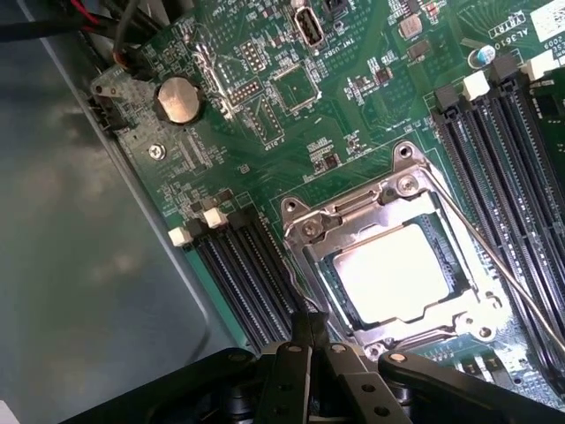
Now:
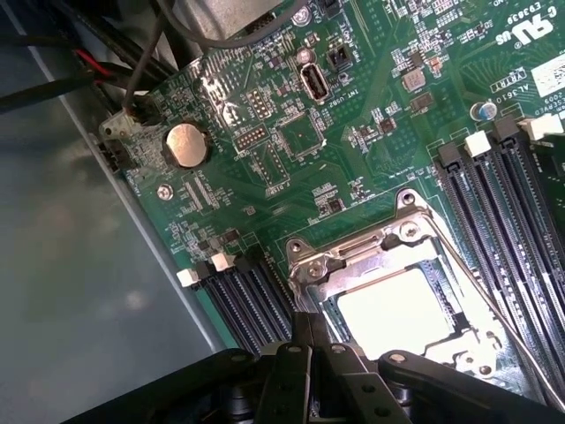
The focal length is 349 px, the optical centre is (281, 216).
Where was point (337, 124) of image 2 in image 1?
[333, 76]
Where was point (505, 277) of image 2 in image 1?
[505, 233]
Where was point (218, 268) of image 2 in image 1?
[211, 225]
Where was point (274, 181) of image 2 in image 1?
[268, 137]
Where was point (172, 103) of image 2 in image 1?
[164, 58]
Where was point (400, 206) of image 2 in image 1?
[397, 160]
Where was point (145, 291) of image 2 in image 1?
[135, 254]
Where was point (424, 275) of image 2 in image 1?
[422, 230]
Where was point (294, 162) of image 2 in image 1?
[289, 117]
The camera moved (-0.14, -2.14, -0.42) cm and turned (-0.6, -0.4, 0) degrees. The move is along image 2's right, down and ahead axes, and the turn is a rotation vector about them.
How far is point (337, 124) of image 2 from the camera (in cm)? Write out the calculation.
Match in image 1: (333, 76)
Lens distortion: small
Corrected for the turn = (333, 76) rotated by (0.6, 0.4, 0) degrees = (336, 72)
Parallax in y = 72 - 124 = -52 px
Pixels from centre = 72 - 216 = -144 px
Depth = (focal length * move down - pixels from centre * move ahead) / parallax = (349 * (-2.14) - (-144) * (-0.42)) / (-52) = (-746.86 - 60.48) / (-52) = -807.34 / (-52) = 15.5 cm
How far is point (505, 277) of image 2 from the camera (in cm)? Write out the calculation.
Match in image 1: (505, 233)
Lens distortion: small
Corrected for the turn = (505, 233) rotated by (0.6, 0.4, 0) degrees = (508, 229)
Parallax in y = 229 - 277 = -48 px
Pixels from centre = 229 - 216 = 13 px
Depth = (focal length * move down - pixels from centre * move ahead) / parallax = (349 * (-2.14) - 13 * (-0.42)) / (-48) = (-746.86 - (-5.46)) / (-48) = -741.4 / (-48) = 15.4 cm
